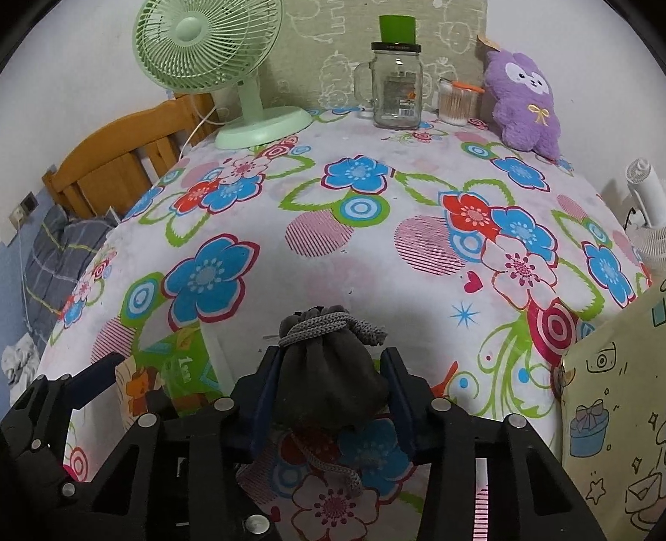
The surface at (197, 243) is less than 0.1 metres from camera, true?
No
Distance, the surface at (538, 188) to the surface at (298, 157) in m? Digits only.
0.302
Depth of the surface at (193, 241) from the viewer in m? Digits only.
0.221
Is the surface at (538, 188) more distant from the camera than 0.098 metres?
Yes
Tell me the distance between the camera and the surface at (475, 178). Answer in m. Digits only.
0.250
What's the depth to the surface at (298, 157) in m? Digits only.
0.306
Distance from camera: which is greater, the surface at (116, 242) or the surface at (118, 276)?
surface at (116, 242)
